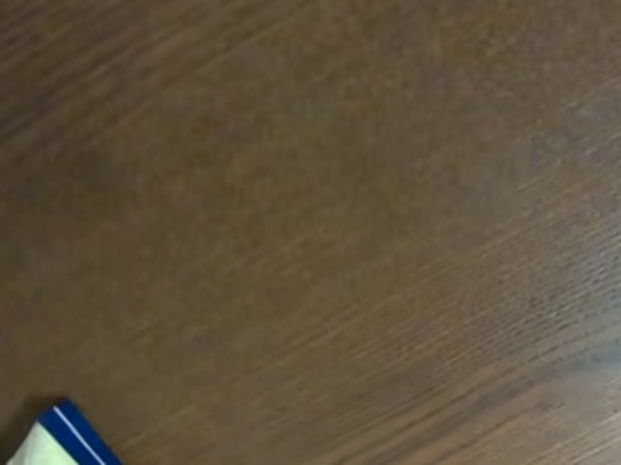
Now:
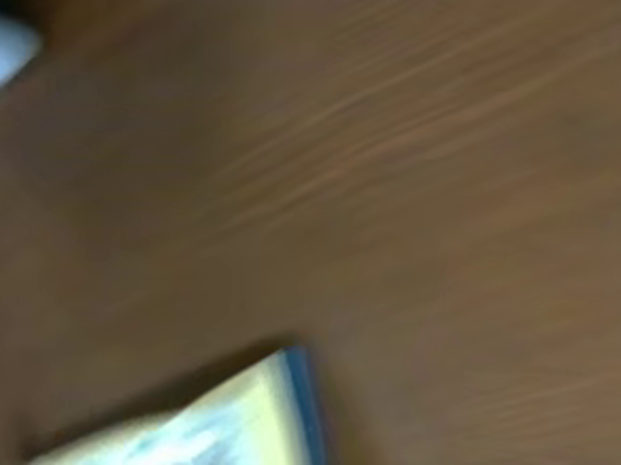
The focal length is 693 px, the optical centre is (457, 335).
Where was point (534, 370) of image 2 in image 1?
[113, 424]
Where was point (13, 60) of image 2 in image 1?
out of view
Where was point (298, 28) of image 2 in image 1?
out of view
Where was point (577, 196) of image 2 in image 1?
[106, 244]
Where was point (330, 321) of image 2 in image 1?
out of view
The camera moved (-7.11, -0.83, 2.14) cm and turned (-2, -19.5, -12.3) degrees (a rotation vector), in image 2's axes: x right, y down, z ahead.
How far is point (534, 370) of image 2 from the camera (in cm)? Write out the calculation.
Same point in image 1: (113, 424)
Lens distortion: small
Without the rotation = (113, 424) rotated by (2, 19.5, 12.3) degrees = (365, 348)
Shift in x = 365 − 534 = -169 px
Pixels from centre = 365 − 457 = -92 px
Depth = (focal length × move right − pixels from centre × move ahead) ÷ shift = (693 × (-7.11) − (-92) × 2.14) ÷ (-169) = (-4927.23 − (-196.88)) ÷ (-169) = -4730.35 ÷ (-169) = 28.0 cm
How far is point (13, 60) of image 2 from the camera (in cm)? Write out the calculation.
Same point in image 1: out of view, so can't triangulate
Depth ≈ 30.2 cm
